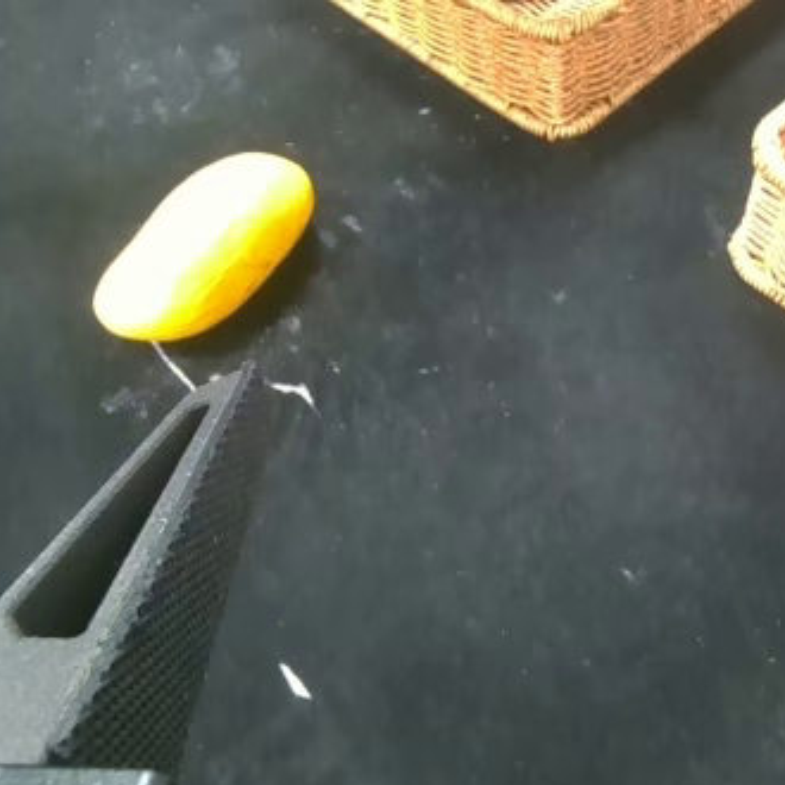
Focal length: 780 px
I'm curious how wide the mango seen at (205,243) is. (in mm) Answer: around 61 millimetres
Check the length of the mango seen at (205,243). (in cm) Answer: around 11.9 centimetres
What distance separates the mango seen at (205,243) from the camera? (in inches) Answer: around 14.2 inches
